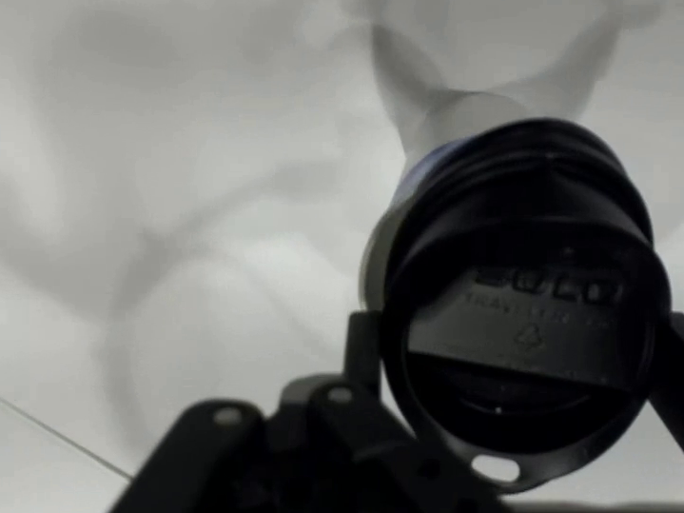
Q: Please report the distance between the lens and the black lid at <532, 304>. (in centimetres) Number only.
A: 14.2
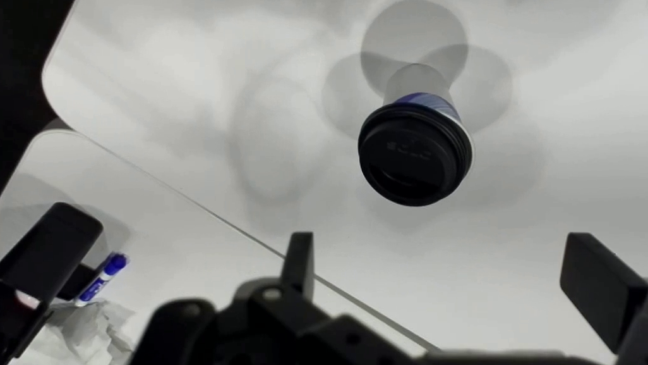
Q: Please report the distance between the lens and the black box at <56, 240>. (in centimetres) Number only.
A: 48.5
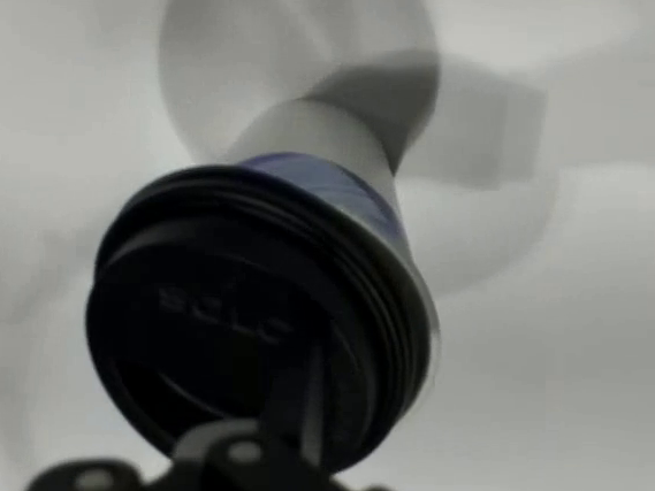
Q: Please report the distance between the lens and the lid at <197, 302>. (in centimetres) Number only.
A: 17.0
